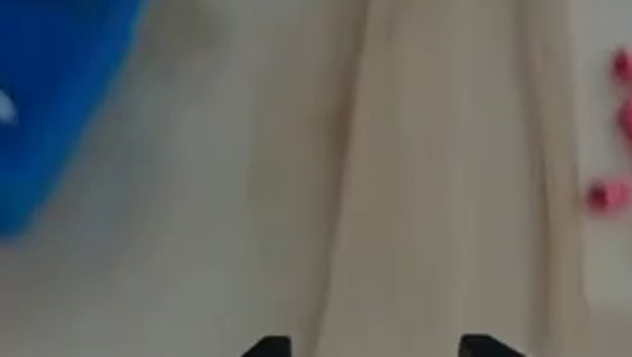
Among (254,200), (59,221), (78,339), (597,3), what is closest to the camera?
(78,339)

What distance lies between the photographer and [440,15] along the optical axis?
340 millimetres

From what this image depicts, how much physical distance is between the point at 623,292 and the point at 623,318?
11mm

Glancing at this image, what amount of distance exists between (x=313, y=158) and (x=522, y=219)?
0.081m

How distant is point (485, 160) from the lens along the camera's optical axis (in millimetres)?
298

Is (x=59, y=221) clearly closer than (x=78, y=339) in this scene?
No

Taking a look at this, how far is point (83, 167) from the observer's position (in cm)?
25.5

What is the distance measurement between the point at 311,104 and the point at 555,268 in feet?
0.358

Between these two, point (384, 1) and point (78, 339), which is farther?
point (384, 1)

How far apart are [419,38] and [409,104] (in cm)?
3.8

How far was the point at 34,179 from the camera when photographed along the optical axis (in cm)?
20.4

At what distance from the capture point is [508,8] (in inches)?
13.89

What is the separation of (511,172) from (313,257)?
0.300 ft

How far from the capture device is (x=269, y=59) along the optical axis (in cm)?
30.2

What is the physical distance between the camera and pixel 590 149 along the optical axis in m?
0.314

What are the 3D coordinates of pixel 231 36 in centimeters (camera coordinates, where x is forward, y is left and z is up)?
(30.5, 3.3, 5.5)

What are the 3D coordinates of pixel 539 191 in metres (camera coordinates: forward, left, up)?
(0.295, -0.086, -0.005)

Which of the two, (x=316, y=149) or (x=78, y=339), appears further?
(x=316, y=149)

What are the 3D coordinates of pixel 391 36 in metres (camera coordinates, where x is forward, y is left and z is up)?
(0.325, -0.031, 0.059)

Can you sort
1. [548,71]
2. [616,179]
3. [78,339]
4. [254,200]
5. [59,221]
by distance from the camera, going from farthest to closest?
[548,71], [616,179], [254,200], [59,221], [78,339]

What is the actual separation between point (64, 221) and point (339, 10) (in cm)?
14.9

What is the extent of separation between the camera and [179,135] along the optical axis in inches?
10.70

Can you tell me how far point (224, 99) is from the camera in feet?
0.936
